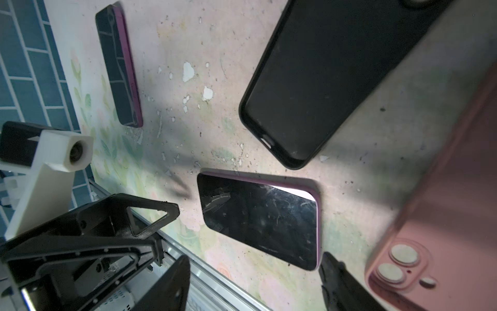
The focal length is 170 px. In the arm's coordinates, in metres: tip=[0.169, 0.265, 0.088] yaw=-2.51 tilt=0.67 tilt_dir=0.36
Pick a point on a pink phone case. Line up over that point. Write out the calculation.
Pink phone case: pixel (446, 223)
Going straight down, the gripper lands at: (299, 207)
Gap right in the picture ≈ 0.083 m
Gap up in the picture ≈ 0.016 m (as if seen from straight overhead; perspective puts the point's pixel below the landing spot)
Picture right, in the arm's axes = (cos(yaw), sin(yaw)) = (cos(-2.51), sin(-2.51)) = (-0.807, -0.590)
Picture up, in the arm's axes = (-sin(yaw), cos(yaw)) = (0.590, -0.807)
Move = gap right × picture right + gap up × picture up = 0.083 × (-0.807, -0.590) + 0.016 × (0.590, -0.807) = (-0.058, -0.062) m
New position = tip + move = (0.169, 0.265) + (-0.058, -0.062) = (0.111, 0.203) m
Length of the move = √((-0.058)² + (-0.062)²) = 0.085 m
Lined up before the move (within 0.02 m)? 0.085 ≥ 0.02, so no
